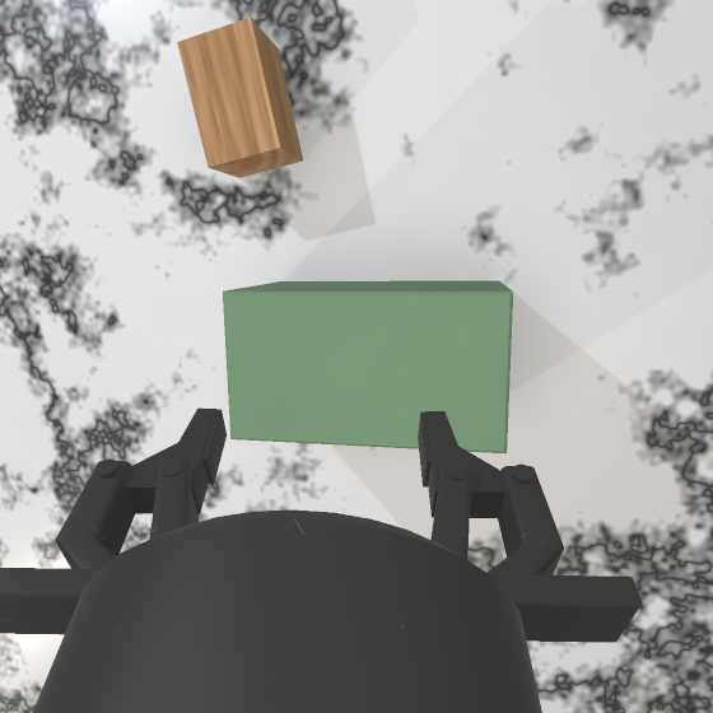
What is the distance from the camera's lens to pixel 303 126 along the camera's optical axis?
0.252m

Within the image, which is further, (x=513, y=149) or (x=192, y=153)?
(x=192, y=153)

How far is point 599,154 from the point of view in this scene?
233 millimetres

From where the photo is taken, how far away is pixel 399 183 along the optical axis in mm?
249

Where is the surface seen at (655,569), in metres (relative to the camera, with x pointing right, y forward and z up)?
(0.140, 0.261, -0.100)

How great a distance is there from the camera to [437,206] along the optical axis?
0.248 meters

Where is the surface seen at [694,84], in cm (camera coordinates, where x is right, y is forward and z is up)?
(13.5, 22.2, 10.9)

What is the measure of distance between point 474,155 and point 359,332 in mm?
105

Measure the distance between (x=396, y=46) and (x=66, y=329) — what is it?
215 mm

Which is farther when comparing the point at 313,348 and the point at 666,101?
the point at 666,101

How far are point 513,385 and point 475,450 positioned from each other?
2.88 inches

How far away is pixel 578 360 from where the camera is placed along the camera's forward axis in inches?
9.82

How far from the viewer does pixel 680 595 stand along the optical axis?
26.1 cm

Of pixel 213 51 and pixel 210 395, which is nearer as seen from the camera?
pixel 213 51

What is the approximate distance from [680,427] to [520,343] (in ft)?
0.261

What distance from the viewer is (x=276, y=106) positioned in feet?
0.749

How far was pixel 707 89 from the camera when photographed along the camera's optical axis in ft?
0.726
